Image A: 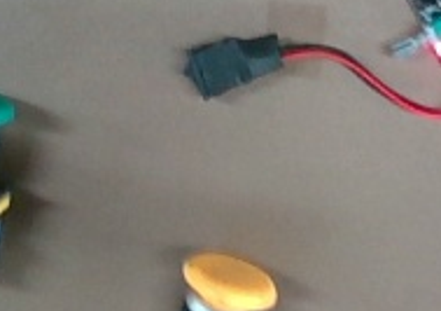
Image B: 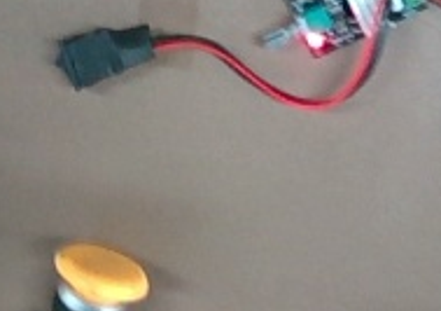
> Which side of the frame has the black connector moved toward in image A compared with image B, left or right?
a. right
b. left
a. right
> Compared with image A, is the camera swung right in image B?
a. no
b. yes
b. yes
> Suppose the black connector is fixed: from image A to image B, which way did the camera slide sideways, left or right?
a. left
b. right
b. right
